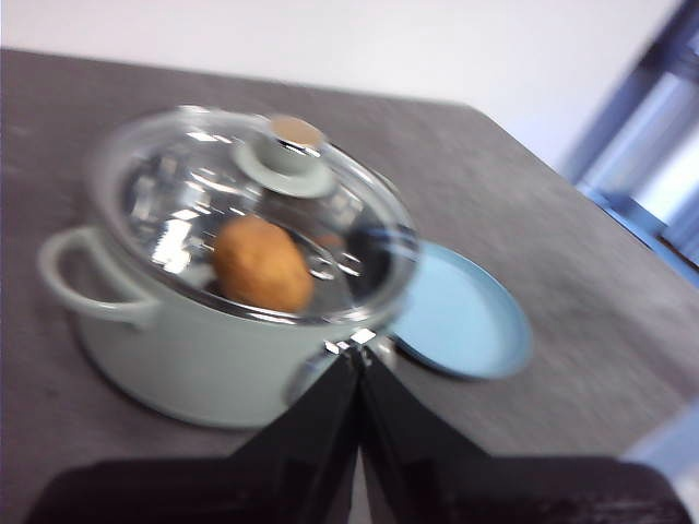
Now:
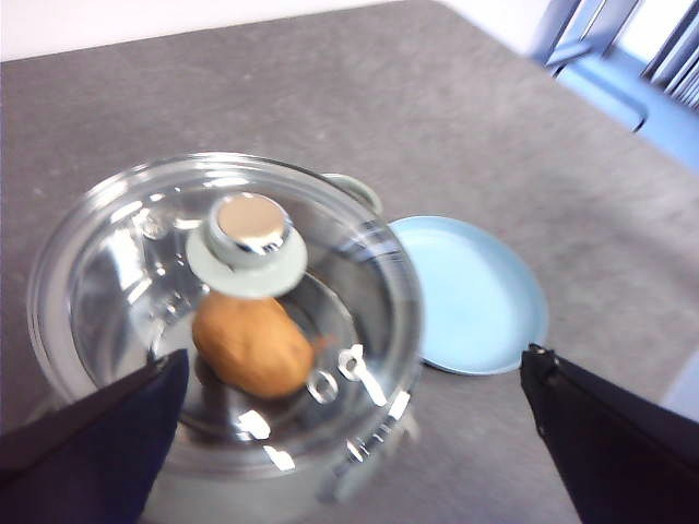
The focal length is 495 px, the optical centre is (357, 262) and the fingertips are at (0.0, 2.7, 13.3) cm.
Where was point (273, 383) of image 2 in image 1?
[272, 295]
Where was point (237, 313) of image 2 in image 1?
[257, 235]
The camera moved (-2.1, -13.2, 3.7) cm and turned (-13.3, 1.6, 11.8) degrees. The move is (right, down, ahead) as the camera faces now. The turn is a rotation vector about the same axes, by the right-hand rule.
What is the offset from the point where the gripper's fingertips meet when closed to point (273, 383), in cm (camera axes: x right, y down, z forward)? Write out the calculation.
Match in image 1: (272, 295)
Lens distortion: small
Without the rotation = (272, 295) rotated by (13.3, -1.6, -11.8) degrees = (254, 198)
Shift in y = 198 - 383 = -185 px
Pixels from centre = 198 - 262 = -64 px
Depth = (focal length * move down - pixels from centre * move ahead) / shift = (495 * (-13.2) - (-64) * 3.7) / (-185) = (-6534 - (-236.8)) / (-185) = -6297.2 / (-185) = 34.0 cm
Right of the camera = (x - centre x) * depth / focal length = (273 - 357) * 34.0 / 495 = -5.8 cm
Down from the camera = (y - centre y) * depth / focal length = (383 - 262) * 34.0 / 495 = 8.3 cm
From the fingertips = (right, down, depth) - fingertips = (-5.8, 8.3, 34.0) - (0.0, 2.7, 13.3) = (-5.8, 5.6, 20.7) cm
Between the fingers? no
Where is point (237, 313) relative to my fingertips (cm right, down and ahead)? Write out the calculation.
Match in image 1: (257, 235)
Lens distortion: small
Without the rotation = (257, 235) rotated by (13.3, -1.6, -11.8) degrees = (223, 140)
Shift in y = 140 - 313 = -173 px
Pixels from centre = 140 - 262 = -122 px
Depth = (focal length * move down - pixels from centre * move ahead) / shift = (495 * (-13.2) - (-122) * 3.7) / (-173) = (-6534 - (-451.4)) / (-173) = -6082.6 / (-173) = 35.2 cm
Right of the camera = (x - centre x) * depth / focal length = (237 - 357) * 35.2 / 495 = -8.5 cm
Down from the camera = (y - centre y) * depth / focal length = (313 - 262) * 35.2 / 495 = 3.6 cm
From the fingertips = (right, down, depth) - fingertips = (-8.5, 3.6, 35.2) - (0.0, 2.7, 13.3) = (-8.5, 0.9, 21.9) cm
Between the fingers? no
